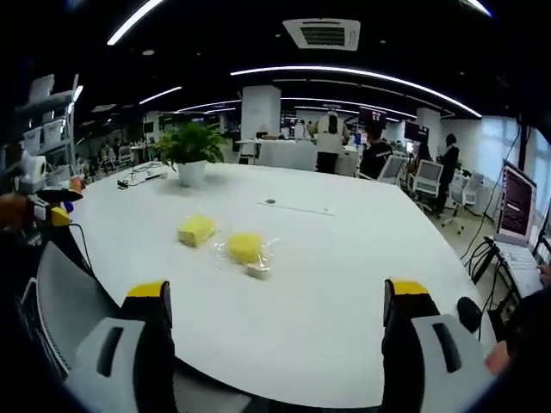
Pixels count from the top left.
distance camera to the potted green plant located at x=192, y=151 - 0.75 m
closer to camera (the large white table located at x=344, y=284 vs pixel x=305, y=211) - the large white table located at x=344, y=284
pixel x=414, y=165 distance to camera - 2.15 m
distance from camera to pixel x=229, y=191 - 0.77 m
pixel x=278, y=76-pixel x=414, y=138 closer to camera - pixel x=414, y=138
